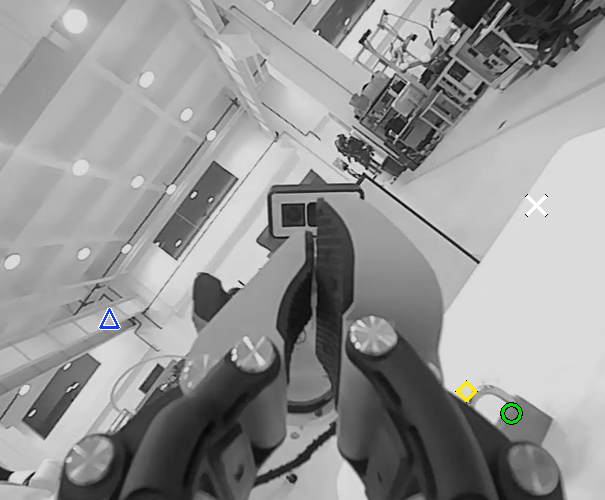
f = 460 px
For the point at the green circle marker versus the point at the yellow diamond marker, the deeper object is the point at the yellow diamond marker.
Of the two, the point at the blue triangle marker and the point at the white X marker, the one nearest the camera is the point at the white X marker.
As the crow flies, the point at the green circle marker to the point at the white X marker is 1.2 feet.
